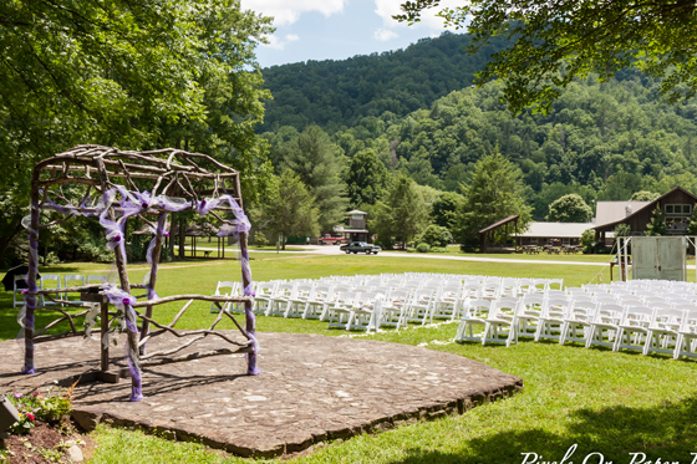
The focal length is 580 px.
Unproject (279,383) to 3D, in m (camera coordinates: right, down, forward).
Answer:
(-0.83, 1.84, 7.06)

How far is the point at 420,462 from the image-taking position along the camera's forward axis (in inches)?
191

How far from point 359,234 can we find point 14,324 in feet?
221

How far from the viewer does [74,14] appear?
11.7m

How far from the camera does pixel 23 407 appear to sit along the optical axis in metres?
5.07

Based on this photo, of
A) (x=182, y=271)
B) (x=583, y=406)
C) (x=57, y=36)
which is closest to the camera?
(x=583, y=406)

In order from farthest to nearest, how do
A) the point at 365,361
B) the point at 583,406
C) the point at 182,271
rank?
the point at 182,271 → the point at 365,361 → the point at 583,406

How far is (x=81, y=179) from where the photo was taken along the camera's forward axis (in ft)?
25.0

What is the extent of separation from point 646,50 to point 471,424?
186 inches

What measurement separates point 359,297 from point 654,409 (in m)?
7.06

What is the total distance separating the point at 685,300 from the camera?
463 inches

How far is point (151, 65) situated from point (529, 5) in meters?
9.80

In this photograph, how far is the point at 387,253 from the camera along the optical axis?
59204mm

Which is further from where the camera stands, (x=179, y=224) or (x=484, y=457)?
(x=179, y=224)

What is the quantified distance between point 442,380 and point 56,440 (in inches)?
170

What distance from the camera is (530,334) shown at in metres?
11.9

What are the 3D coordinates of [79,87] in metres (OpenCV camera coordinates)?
(-6.02, -3.23, 12.97)

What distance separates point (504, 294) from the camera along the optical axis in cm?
1430

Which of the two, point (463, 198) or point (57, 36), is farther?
point (463, 198)

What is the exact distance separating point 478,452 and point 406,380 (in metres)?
2.18

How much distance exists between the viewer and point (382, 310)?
1298cm

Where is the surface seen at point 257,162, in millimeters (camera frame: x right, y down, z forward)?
(-5646, -4327, 35717)
